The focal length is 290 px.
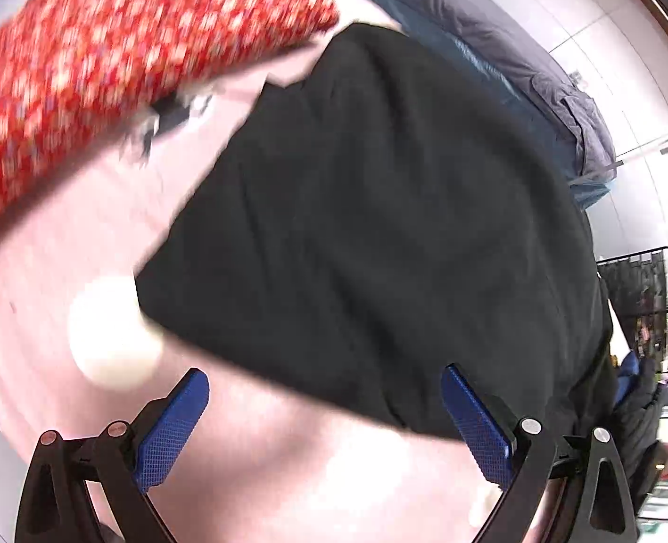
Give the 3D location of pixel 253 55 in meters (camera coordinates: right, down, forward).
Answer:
(-0.074, -0.209, 0.213)

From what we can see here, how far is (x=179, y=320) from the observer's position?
0.492ft

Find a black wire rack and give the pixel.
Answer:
(642,292)

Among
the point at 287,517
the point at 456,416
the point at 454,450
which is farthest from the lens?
the point at 454,450

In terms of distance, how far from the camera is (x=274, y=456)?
0.147 meters

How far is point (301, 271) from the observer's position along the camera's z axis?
0.177 metres

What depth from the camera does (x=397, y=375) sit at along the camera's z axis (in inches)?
7.07

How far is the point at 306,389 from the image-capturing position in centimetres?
16.3

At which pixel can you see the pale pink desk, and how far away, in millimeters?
(326, 495), 151 millimeters

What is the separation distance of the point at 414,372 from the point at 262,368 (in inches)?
3.97

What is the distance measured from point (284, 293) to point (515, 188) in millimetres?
247

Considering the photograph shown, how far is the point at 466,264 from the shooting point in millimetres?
211

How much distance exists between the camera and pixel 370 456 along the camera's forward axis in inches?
6.61

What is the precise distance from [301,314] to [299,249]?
1.60 inches

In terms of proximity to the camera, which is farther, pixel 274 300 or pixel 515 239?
pixel 515 239

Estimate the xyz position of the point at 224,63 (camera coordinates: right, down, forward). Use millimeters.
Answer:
(-95, -188, 196)

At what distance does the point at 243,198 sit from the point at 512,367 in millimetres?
258

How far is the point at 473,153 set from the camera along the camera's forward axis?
0.773 feet

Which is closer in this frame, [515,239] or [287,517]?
[287,517]
